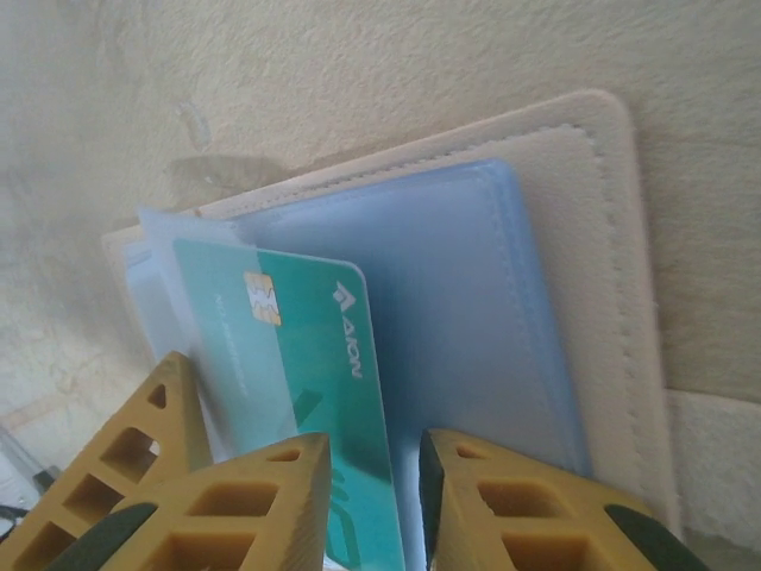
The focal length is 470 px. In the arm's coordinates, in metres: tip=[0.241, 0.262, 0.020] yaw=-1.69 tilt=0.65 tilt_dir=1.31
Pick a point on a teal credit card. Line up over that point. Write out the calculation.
Teal credit card: at (289, 365)
Going straight down, the gripper lands at: (381, 451)
Offset right in the image ≈ -0.023 m
Offset up in the image ≈ 0.012 m
Image right, in the arm's axes = (cos(yaw), sin(yaw)) = (cos(-1.69), sin(-1.69)) = (-0.119, -0.993)
Image up, in the arm's axes = (-sin(yaw), cos(yaw)) = (0.993, -0.119)
Move = offset right × image right + offset up × image up = -0.023 × (-0.119, -0.993) + 0.012 × (0.993, -0.119) = (0.015, 0.021) m
Target = tip + move = (0.241, 0.262) + (0.015, 0.021) = (0.256, 0.283) m
Length of the move = √(0.015² + 0.021²) = 0.026 m
Lined up before the move (within 0.02 m)? 0.026 ≥ 0.02, so no
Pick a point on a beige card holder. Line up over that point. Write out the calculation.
Beige card holder: at (568, 145)
Going straight down, the gripper lands at: (381, 451)
Offset right in the image ≈ 0.026 m
Offset up in the image ≈ 0.061 m
Image right, in the arm's axes = (cos(yaw), sin(yaw)) = (cos(-1.69), sin(-1.69)) = (-0.119, -0.993)
Image up, in the arm's axes = (-sin(yaw), cos(yaw)) = (0.993, -0.119)
Move = offset right × image right + offset up × image up = 0.026 × (-0.119, -0.993) + 0.061 × (0.993, -0.119) = (0.057, -0.033) m
Target = tip + move = (0.241, 0.262) + (0.057, -0.033) = (0.298, 0.229) m
Length of the move = √(0.057² + (-0.033)²) = 0.066 m
Lined up before the move (within 0.02 m)? 0.066 ≥ 0.02, so no
